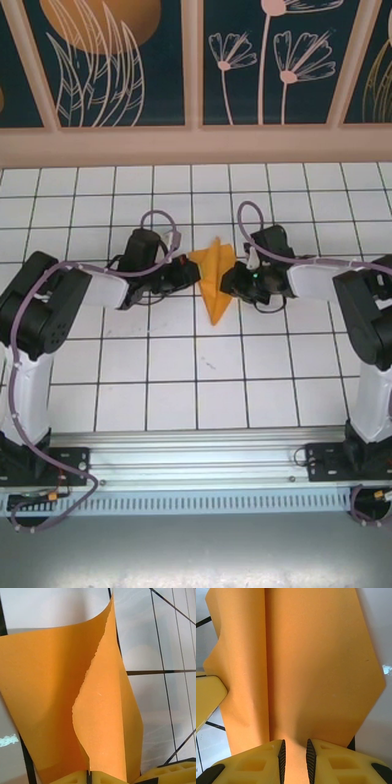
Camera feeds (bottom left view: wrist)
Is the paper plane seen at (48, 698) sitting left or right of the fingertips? left
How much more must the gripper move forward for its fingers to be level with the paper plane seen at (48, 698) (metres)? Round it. about 0.02 metres
